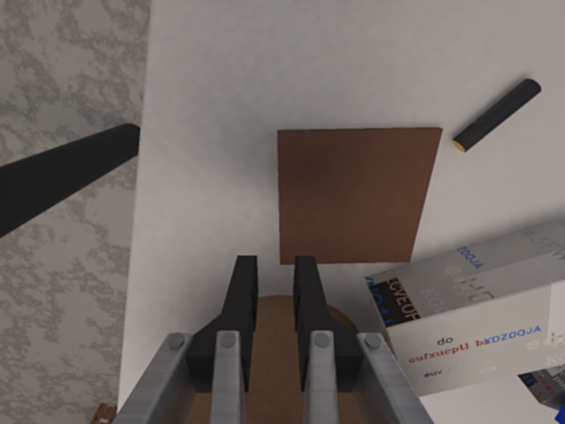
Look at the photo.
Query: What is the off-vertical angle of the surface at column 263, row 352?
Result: ~7 degrees.
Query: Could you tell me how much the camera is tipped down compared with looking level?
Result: ~63 degrees.
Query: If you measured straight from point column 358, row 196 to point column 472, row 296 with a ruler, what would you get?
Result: ~0.09 metres.
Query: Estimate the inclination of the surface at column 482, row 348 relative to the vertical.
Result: ~90 degrees.
